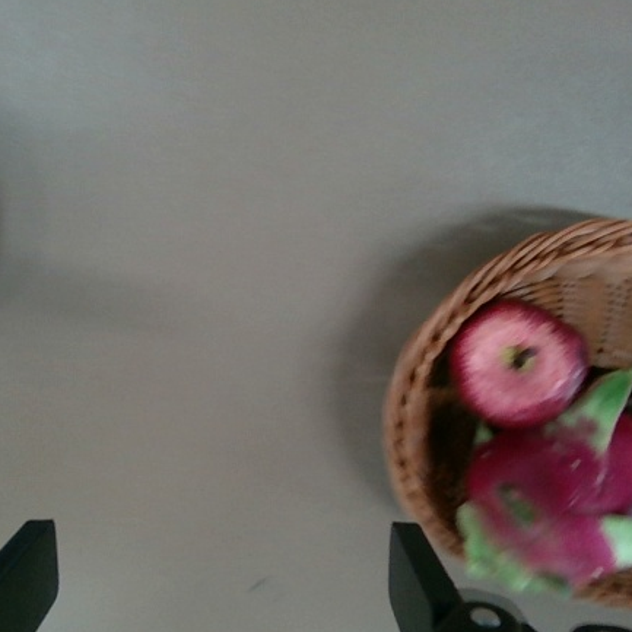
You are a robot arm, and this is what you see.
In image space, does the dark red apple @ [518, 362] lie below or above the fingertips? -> above
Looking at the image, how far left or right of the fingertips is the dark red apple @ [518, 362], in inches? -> right 5.9 in
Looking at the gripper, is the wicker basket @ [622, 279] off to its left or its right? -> right
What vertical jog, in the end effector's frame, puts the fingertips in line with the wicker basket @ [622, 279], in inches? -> up 3.3 in
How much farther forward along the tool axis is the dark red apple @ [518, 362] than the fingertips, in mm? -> 142 mm
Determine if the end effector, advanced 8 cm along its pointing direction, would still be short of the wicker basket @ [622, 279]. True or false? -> true
